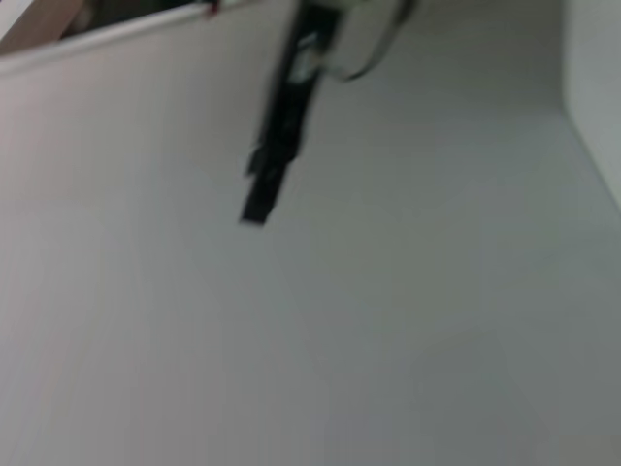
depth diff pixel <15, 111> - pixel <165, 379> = 22.4 cm
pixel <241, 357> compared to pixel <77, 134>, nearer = pixel <241, 357>
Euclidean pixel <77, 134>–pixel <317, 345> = 39.7 cm
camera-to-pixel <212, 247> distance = 57.0 cm
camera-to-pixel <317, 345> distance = 49.4 cm
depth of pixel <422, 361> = 46.7 cm
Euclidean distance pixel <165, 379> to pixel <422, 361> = 21.8 cm
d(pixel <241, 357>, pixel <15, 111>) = 45.9 cm
